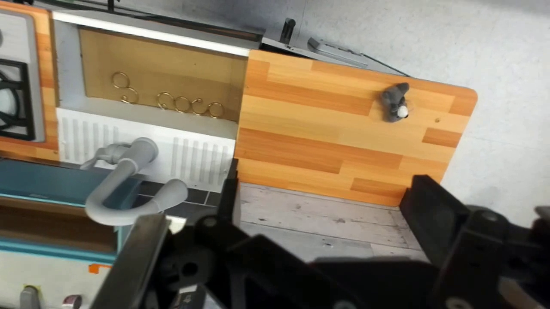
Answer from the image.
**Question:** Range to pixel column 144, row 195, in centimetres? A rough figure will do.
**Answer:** I'd say 58 centimetres.

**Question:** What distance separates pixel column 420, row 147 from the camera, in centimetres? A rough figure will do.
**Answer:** Estimated at 63 centimetres.

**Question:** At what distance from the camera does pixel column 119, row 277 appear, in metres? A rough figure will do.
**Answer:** The camera is 0.09 metres from pixel column 119, row 277.

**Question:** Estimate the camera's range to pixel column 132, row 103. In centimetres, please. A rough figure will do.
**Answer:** 66 centimetres from the camera.

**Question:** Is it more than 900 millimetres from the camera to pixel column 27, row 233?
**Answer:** No.

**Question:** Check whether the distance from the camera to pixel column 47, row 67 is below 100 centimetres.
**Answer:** Yes.

